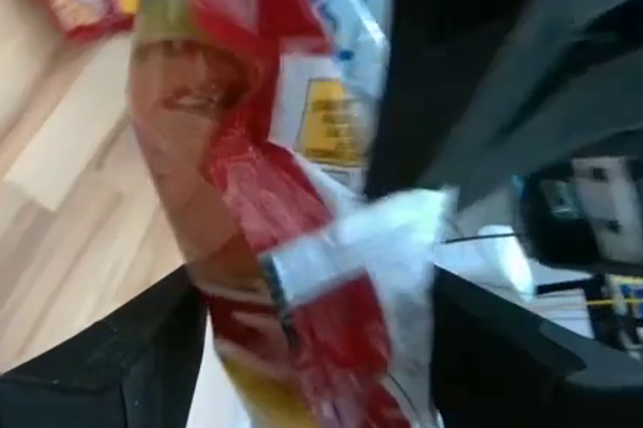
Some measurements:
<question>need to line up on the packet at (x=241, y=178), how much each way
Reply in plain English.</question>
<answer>15 mm left and 30 mm up in the gripper's frame.</answer>
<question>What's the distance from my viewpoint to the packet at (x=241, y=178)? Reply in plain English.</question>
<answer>It's roughly 81 mm from the lens.</answer>
